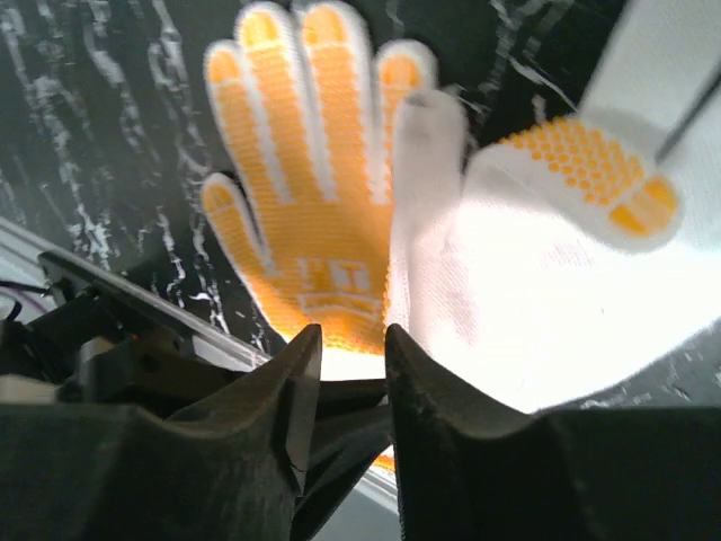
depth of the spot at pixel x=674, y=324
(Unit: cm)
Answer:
16.7 cm
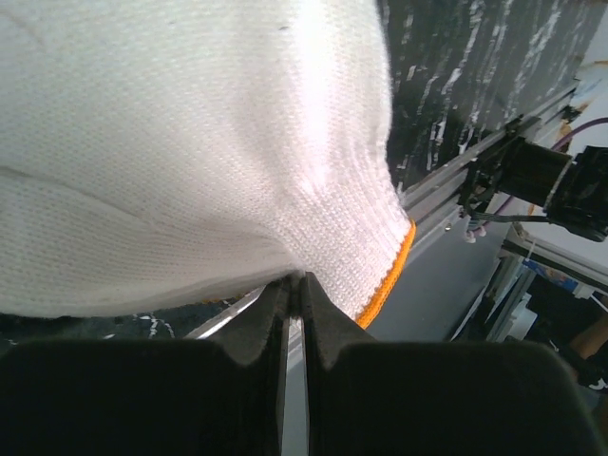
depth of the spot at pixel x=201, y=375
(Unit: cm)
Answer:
3.4 cm
